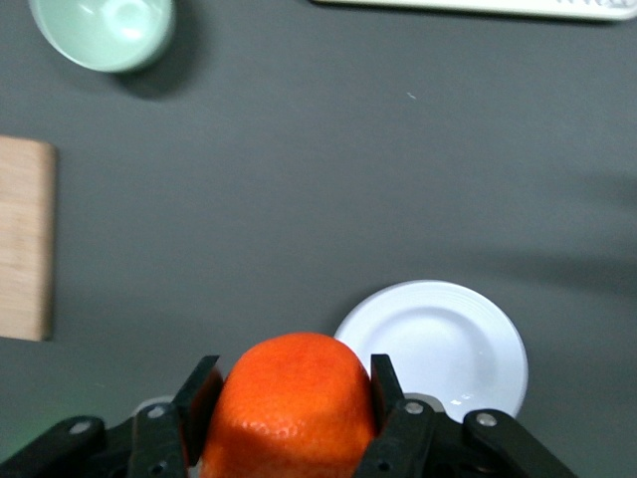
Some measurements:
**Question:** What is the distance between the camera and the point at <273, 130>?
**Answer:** about 43.8 cm

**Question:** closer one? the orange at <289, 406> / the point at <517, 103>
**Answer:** the orange at <289, 406>

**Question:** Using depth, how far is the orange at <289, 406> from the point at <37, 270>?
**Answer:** about 47.1 cm

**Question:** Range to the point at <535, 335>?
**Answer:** about 45.4 cm

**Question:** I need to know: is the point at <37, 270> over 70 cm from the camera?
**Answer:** no

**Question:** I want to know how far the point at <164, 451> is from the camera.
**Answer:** about 8.9 cm

